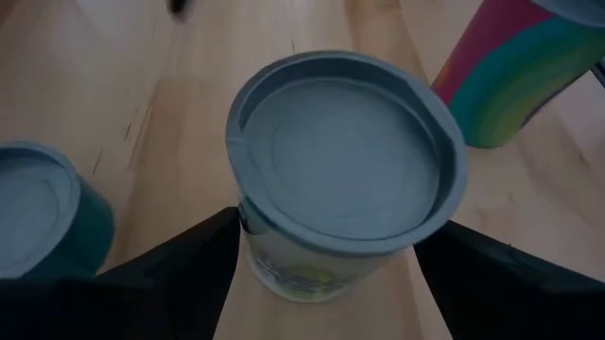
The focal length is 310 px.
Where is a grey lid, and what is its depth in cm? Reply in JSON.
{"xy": [346, 161], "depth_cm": 8.4}
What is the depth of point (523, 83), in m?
0.150
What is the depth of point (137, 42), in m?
0.208
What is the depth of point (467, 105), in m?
0.175
